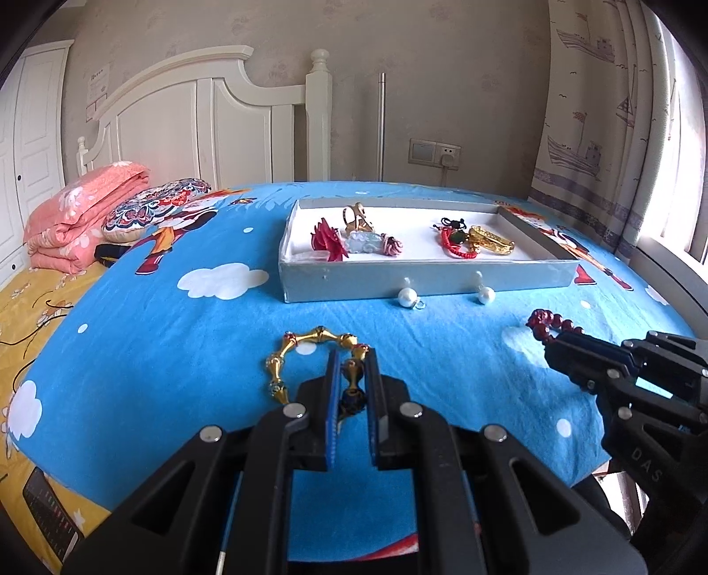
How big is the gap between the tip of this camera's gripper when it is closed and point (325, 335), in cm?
4.0

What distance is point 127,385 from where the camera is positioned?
0.121 meters

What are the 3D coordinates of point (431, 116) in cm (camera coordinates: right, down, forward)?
(26.0, -57.8, 74.4)

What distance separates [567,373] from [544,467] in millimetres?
96

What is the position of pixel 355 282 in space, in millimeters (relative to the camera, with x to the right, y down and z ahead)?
(2, -7, 195)

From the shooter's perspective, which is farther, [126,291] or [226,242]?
[226,242]

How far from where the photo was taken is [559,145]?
18.97 inches

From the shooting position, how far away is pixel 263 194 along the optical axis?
1.474ft

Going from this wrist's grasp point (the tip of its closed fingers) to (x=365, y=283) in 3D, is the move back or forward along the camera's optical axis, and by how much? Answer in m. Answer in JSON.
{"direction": "forward", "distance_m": 0.066}

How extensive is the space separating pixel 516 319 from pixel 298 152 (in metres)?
0.876

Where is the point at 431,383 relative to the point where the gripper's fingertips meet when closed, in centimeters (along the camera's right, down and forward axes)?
(4.4, 1.6, 1.1)

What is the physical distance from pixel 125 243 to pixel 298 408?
0.753 meters

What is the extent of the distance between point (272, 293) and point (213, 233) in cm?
18.0

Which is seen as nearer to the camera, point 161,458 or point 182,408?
point 161,458

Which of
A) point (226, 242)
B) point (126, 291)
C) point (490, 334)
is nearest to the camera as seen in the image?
point (490, 334)

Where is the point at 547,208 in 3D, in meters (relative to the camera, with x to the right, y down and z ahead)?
(0.517, -0.221, 0.569)

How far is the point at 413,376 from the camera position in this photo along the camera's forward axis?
146mm

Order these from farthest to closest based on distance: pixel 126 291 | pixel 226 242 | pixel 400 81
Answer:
pixel 400 81 → pixel 226 242 → pixel 126 291

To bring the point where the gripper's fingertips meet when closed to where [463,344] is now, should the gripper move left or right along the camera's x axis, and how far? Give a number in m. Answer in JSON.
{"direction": "right", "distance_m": 0.073}

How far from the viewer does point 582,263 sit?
0.951ft

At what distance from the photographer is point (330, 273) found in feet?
0.616

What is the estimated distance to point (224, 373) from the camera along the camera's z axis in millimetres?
141

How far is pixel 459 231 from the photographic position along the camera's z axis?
30.2cm

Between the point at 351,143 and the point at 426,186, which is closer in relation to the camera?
the point at 426,186

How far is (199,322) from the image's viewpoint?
17.7cm

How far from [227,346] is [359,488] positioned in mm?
116

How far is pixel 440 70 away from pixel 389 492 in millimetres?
1022
